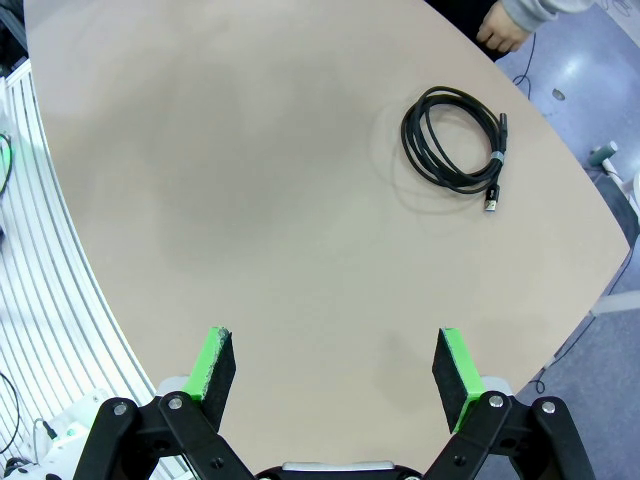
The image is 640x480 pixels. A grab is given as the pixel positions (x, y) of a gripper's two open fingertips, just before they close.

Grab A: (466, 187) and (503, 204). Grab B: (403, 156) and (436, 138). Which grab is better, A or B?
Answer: B

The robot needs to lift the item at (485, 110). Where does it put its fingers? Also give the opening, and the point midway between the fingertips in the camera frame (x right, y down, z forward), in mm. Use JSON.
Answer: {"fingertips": [[470, 160], [507, 175]], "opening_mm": 51, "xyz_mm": [202, -95, 395]}

